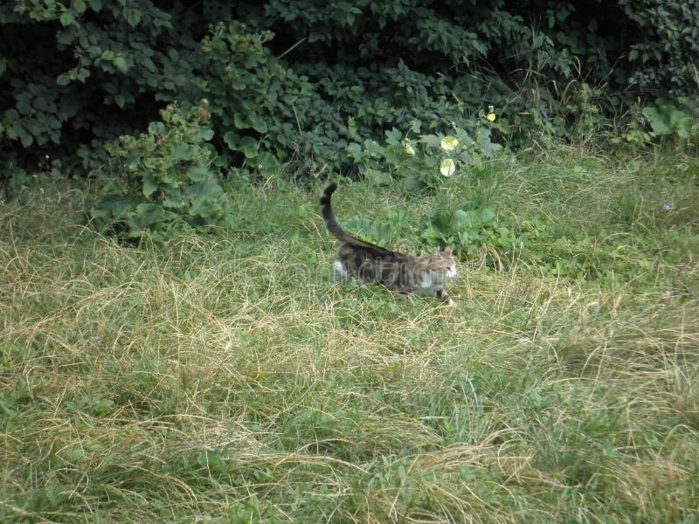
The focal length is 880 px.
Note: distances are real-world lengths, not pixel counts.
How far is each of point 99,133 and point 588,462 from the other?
18.3 feet

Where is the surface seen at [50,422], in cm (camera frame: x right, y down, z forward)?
(-133, 71, 391)

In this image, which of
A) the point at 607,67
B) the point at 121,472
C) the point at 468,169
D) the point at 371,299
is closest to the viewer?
the point at 121,472

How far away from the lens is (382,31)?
27.9ft

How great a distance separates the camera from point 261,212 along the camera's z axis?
6.48 m

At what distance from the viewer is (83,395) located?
13.7ft

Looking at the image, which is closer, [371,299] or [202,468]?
[202,468]

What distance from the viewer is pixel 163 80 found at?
7.31m

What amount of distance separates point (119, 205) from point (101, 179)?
4.23 ft

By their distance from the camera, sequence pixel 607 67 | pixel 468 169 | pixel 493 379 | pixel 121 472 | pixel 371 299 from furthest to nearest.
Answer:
1. pixel 607 67
2. pixel 468 169
3. pixel 371 299
4. pixel 493 379
5. pixel 121 472

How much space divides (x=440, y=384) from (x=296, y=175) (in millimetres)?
3743

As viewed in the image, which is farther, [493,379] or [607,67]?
[607,67]

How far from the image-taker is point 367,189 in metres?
7.02

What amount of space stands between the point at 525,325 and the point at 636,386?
88 centimetres

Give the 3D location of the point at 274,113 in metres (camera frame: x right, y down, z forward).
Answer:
(-0.66, -1.30, 7.72)

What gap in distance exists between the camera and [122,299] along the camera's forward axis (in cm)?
504

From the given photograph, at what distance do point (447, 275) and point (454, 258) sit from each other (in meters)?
0.43

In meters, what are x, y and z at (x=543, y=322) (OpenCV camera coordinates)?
(1.07, 0.34, 4.85)

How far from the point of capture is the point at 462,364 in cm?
437

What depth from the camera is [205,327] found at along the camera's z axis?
477cm

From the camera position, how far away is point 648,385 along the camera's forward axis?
4160mm

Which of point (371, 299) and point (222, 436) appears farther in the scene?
point (371, 299)

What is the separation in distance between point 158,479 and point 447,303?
229cm
